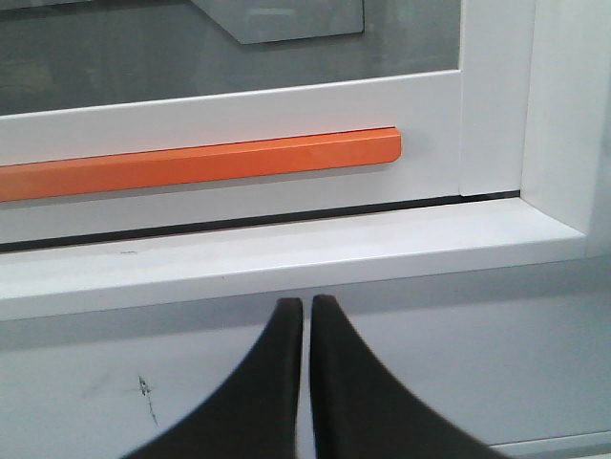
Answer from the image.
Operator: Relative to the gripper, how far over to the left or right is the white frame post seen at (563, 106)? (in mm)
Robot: 191 right
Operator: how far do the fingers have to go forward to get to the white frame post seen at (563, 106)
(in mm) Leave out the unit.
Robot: 250
